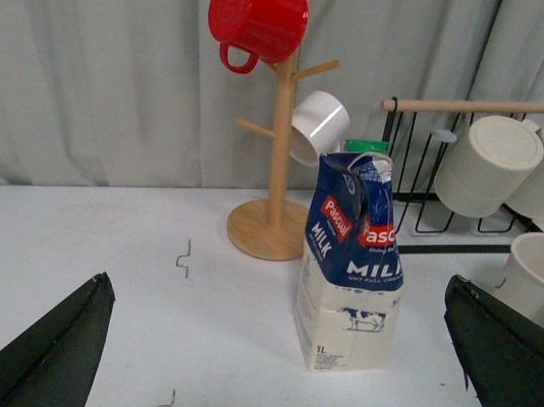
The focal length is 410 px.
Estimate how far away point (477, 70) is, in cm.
53.6
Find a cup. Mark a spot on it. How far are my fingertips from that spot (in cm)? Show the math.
Where the fingertips would meet: at (270, 278), depth ~ 10.2 cm
Cup: at (258, 15), depth ~ 34.3 cm
Forward = object depth - fingertip depth = 34.3 - 10.2 = 24.1 cm
Right of the fingertips ~ 1.1 cm
Down from the fingertips ~ -17.1 cm
Straight-line distance = sqrt(forward**2 + right**2 + down**2) = sqrt(24.1**2 + 1.1**2 + (-17.1)**2) = 29.6 cm
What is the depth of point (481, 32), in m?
0.50
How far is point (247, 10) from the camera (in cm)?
33.7
